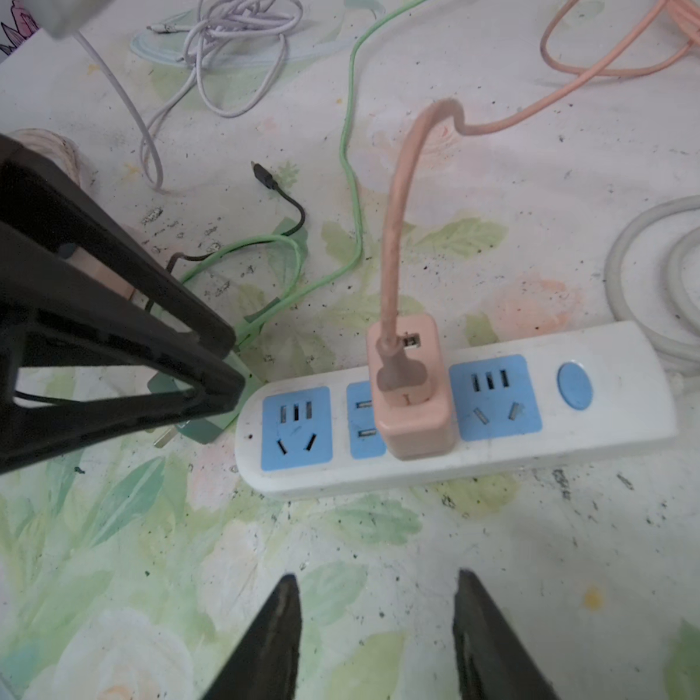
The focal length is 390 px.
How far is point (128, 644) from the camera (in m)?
0.187
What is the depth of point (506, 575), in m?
0.170
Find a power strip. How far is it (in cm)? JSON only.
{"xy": [564, 397], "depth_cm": 16.6}
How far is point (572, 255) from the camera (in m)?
0.223
